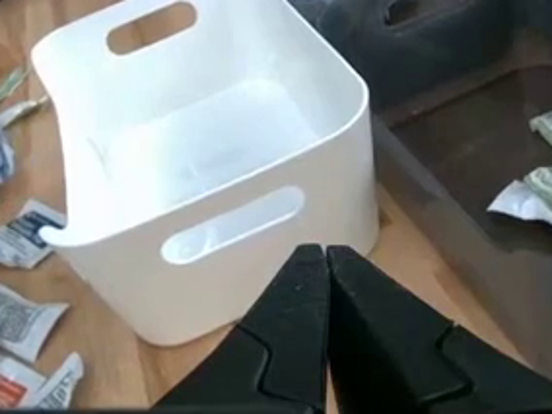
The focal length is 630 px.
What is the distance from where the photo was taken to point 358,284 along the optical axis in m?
0.090

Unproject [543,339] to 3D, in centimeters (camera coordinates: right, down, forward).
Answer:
(9.0, 4.4, 21.4)

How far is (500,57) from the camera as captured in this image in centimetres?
34.5

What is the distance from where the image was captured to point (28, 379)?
0.289 metres

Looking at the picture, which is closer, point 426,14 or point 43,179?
point 426,14

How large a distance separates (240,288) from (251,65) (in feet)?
0.607

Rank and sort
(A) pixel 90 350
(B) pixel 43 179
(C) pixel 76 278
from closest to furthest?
(A) pixel 90 350 → (C) pixel 76 278 → (B) pixel 43 179

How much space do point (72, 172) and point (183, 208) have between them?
102 mm

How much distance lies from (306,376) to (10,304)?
11.69 inches

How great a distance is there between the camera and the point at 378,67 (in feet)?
1.054

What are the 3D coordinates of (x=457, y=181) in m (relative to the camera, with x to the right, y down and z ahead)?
(0.087, -0.012, 0.303)

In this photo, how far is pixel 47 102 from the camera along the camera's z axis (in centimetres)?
47.4

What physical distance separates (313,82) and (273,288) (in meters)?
0.242

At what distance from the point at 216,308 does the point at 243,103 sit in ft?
0.558

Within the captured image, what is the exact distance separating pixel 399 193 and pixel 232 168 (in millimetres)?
107

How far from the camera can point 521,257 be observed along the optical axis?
18.7 cm

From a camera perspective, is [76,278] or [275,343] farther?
[76,278]

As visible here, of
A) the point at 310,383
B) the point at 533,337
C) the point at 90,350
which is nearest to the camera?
the point at 310,383

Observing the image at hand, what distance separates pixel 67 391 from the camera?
27.5cm

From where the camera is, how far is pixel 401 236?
0.291 m

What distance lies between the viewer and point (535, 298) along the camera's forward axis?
0.199 m

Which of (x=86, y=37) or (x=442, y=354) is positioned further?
(x=86, y=37)

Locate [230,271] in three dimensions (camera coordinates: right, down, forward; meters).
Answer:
(-0.018, 0.025, 0.254)
